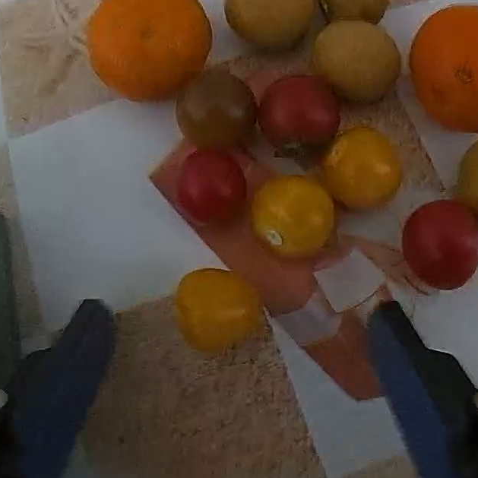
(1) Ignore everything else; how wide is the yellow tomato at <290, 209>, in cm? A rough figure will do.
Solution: ~2 centimeters.
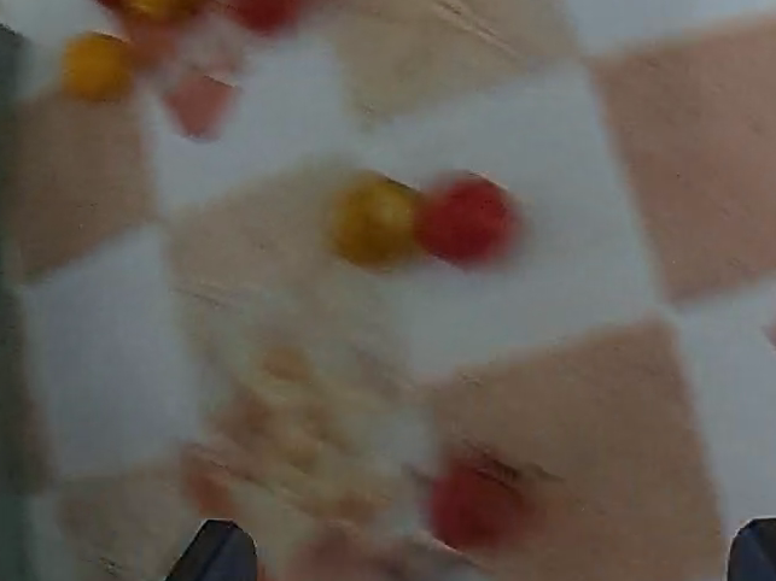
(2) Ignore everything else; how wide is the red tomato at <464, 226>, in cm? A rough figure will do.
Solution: ~2 centimeters.
